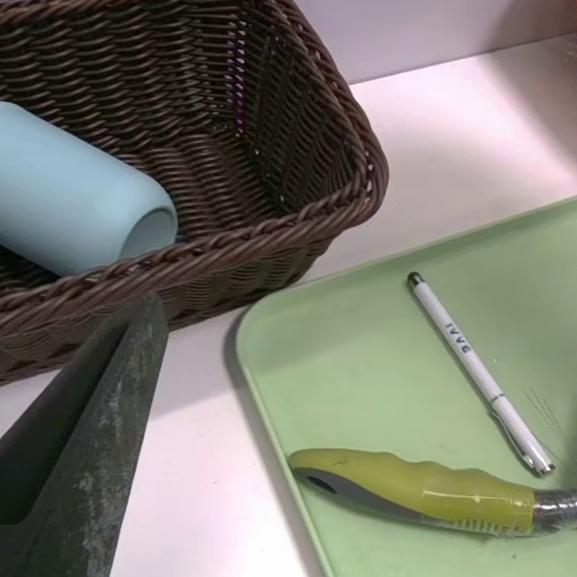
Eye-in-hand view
> Determine the length of the yellow-green handle. Use inches.
4.5 inches, roughly.
> Does the yellow-green handle measure less than 1.6 inches from side to side?
Yes
> What distance separates the yellow-green handle seen at 428,493 from the white pen seen at 529,449, in inches?
The distance is about 2.7 inches.
